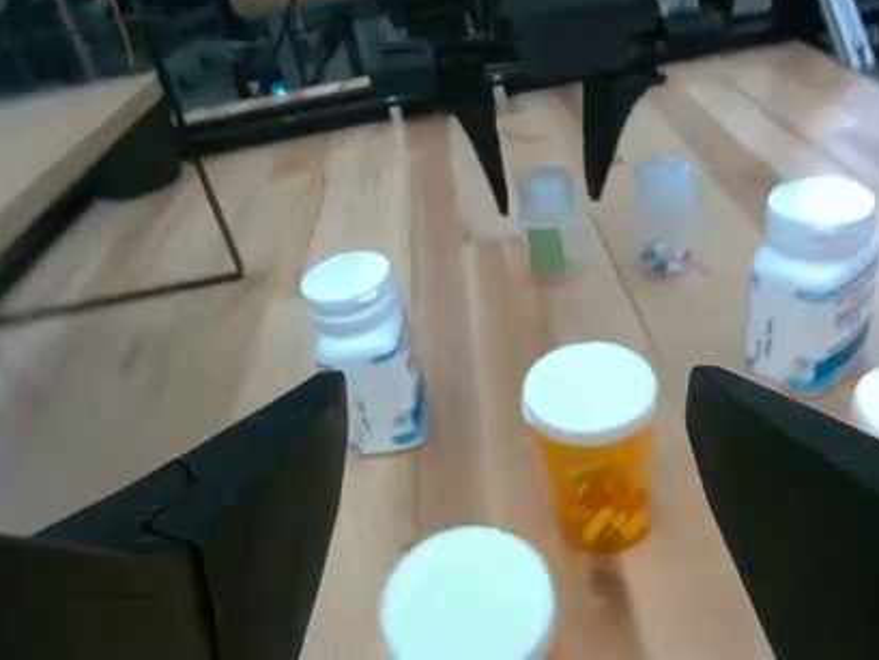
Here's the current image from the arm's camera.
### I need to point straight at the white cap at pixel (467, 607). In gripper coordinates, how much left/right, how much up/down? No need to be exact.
1cm left, then 8cm down

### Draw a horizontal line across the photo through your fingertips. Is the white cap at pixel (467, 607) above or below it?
below

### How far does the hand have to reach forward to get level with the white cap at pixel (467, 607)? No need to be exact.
around 4cm

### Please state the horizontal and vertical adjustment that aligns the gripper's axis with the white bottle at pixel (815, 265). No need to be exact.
13cm right, then 3cm down

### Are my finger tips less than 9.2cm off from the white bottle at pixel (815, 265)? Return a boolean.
false

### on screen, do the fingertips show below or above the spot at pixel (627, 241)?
below

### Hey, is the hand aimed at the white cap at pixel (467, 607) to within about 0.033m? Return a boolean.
false

